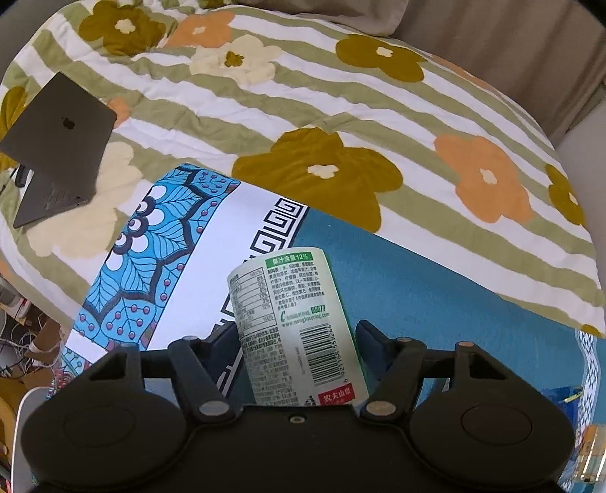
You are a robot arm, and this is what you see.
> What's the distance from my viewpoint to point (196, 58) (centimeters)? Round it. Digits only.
57
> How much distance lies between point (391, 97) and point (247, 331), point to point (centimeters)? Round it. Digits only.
65
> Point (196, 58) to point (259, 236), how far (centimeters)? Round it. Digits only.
68
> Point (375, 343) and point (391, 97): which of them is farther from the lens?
point (391, 97)
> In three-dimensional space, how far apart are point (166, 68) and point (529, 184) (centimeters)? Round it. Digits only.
99
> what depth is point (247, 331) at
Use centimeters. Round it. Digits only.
13
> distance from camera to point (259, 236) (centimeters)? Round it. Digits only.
21
